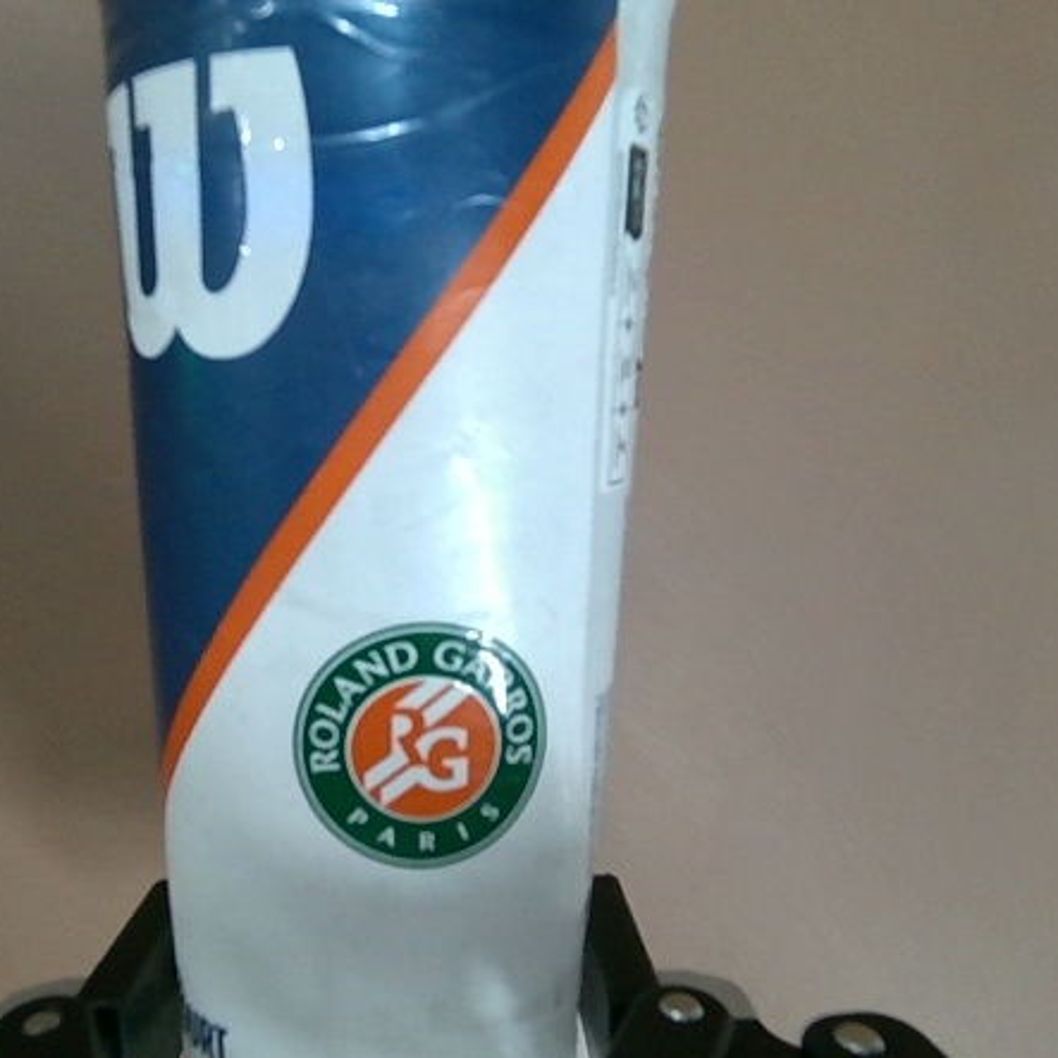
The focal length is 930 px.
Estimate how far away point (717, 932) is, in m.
0.341
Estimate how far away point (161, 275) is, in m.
0.103
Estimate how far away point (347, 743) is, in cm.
10.9
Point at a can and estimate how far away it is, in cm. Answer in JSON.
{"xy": [373, 548], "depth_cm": 10.3}
